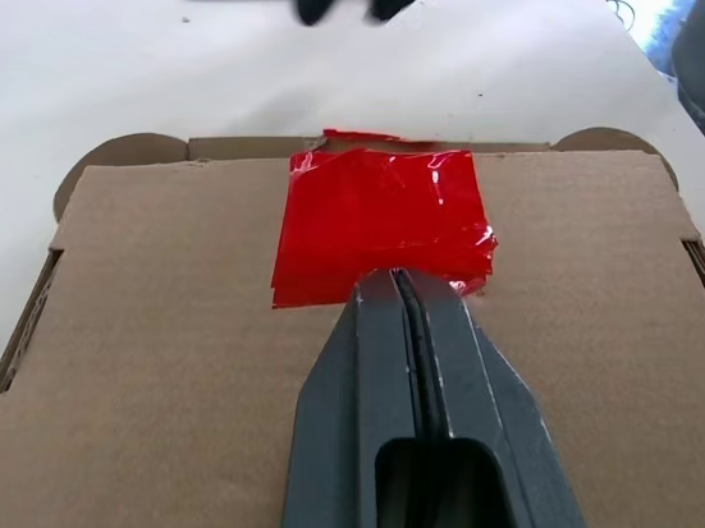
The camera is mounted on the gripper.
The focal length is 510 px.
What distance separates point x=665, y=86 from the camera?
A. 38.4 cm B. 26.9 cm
B
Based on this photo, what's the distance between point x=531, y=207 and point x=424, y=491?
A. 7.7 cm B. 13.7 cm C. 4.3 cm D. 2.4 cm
A
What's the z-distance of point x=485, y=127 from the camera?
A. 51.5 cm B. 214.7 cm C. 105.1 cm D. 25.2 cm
D
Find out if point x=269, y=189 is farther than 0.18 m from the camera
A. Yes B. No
B
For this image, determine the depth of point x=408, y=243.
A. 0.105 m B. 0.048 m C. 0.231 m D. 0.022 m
A
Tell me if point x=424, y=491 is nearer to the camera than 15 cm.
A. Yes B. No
A
